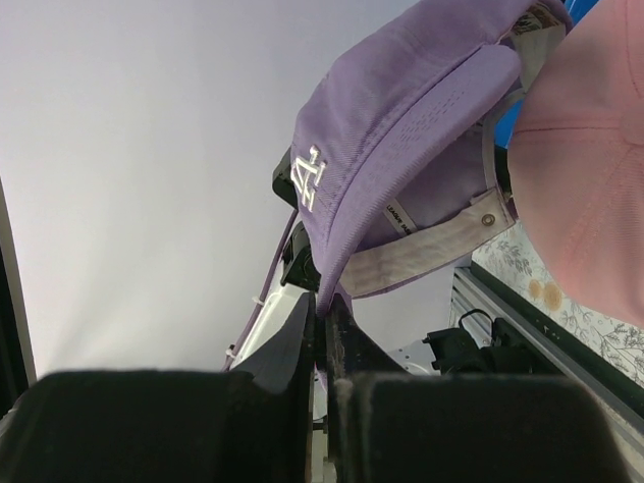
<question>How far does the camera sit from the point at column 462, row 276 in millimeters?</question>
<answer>837</answer>
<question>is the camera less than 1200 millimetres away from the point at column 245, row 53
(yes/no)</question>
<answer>yes</answer>
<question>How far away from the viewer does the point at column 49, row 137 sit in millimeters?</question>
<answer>758</answer>
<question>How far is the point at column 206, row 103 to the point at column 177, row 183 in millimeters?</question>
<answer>167</answer>
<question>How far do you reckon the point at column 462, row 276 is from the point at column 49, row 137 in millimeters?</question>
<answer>864</answer>
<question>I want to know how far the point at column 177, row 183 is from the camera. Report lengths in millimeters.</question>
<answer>797</answer>
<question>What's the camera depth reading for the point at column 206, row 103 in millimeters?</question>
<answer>755</answer>
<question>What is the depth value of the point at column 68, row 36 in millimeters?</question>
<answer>707</answer>
